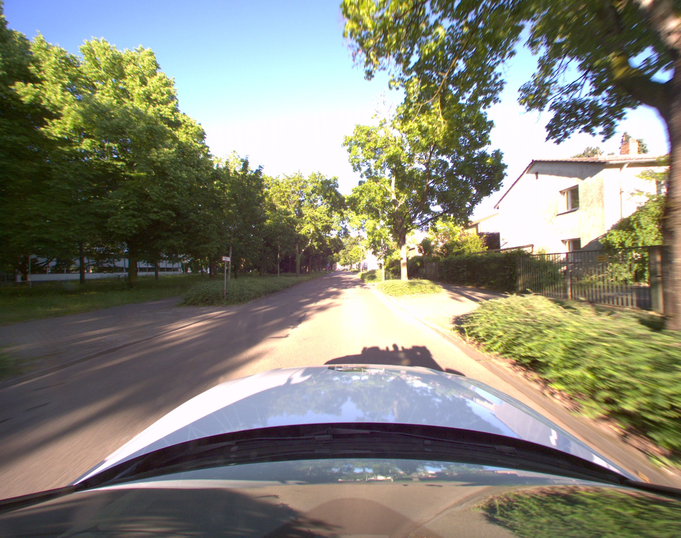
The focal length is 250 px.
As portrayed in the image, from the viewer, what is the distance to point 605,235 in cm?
1284

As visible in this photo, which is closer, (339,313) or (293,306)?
(339,313)

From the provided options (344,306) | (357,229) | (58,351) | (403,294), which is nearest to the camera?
(58,351)

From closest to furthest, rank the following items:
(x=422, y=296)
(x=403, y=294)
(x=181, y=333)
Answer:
(x=181, y=333), (x=422, y=296), (x=403, y=294)

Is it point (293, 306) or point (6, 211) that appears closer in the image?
point (293, 306)

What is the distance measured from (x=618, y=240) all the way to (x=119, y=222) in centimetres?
2431

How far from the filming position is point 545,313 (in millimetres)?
4005

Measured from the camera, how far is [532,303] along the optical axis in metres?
4.36

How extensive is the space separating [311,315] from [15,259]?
15.9 meters

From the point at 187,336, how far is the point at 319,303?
231 inches

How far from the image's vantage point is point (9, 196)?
12.9 meters

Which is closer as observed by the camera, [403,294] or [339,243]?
[403,294]

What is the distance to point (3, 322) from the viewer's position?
26.2 ft

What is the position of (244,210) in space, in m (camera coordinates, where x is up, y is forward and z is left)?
(3.58, 16.05, 6.33)

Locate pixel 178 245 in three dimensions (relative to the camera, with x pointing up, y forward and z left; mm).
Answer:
(1310, 15161, 9956)

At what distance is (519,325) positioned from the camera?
3902mm

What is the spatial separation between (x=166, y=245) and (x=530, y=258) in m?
19.4

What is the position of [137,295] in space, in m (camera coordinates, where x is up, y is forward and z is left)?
(-1.55, 14.21, 11.57)

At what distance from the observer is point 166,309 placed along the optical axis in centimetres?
1053

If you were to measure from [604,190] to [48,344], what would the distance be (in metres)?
21.7

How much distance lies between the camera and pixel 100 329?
716cm

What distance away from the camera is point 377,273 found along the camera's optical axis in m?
26.1

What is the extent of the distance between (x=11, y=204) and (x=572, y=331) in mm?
21466
